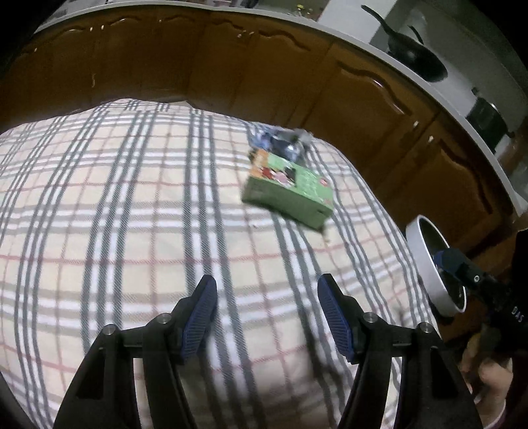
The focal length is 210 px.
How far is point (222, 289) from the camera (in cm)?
13.7
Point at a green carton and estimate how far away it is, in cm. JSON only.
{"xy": [281, 185], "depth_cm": 17.8}
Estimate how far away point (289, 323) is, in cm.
13.8
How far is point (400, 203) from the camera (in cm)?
58.3
